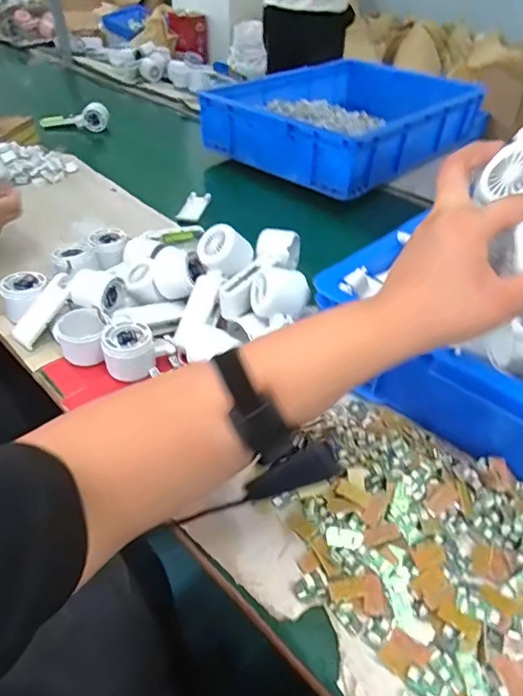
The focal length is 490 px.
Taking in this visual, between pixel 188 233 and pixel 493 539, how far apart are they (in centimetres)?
61.0

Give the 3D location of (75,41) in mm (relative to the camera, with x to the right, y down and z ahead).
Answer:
(-621, -1026, 1628)

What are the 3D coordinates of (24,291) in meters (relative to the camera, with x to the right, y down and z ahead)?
(-0.307, -0.074, 0.633)

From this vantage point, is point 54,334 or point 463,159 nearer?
point 463,159

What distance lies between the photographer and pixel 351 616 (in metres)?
0.38

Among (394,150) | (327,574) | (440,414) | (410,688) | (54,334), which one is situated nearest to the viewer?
(410,688)

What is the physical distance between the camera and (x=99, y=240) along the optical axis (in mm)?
718

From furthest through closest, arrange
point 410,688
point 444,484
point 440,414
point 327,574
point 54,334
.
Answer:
point 54,334 > point 440,414 > point 444,484 > point 327,574 > point 410,688

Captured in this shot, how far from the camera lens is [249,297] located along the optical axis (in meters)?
0.58

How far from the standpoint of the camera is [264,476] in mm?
356

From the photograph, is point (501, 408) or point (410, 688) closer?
point (410, 688)

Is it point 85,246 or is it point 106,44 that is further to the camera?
point 106,44

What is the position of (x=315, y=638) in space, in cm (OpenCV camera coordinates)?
(4.1, 22.4, 37.5)

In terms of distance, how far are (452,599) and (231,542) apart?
0.598 feet

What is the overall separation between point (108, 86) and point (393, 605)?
64.93 inches

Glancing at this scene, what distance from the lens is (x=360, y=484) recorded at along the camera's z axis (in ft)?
1.48

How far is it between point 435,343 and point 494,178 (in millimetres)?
145

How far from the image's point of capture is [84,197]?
94.1cm

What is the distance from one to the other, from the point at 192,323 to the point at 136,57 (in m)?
1.29

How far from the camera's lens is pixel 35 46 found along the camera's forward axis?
67.74 inches

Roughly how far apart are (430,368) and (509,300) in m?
0.14

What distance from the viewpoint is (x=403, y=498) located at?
0.44 m

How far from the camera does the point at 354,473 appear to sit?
1.503 feet
